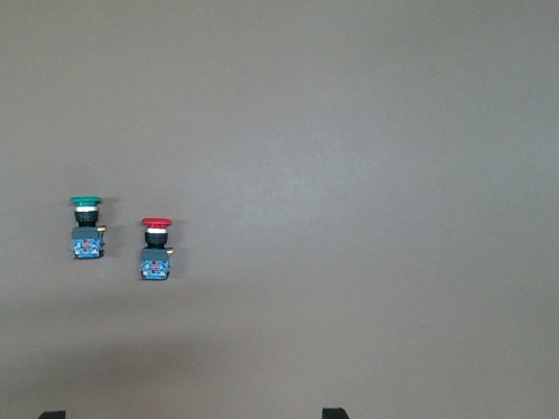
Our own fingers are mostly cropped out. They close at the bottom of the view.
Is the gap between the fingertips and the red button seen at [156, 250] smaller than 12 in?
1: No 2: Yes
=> 1: No
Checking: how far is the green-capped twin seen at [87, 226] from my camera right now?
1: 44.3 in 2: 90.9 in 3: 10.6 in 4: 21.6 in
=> 4: 21.6 in
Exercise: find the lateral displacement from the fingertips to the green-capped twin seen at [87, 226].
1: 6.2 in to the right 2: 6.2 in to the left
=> 2: 6.2 in to the left
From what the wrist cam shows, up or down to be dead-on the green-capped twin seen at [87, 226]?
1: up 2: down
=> 1: up
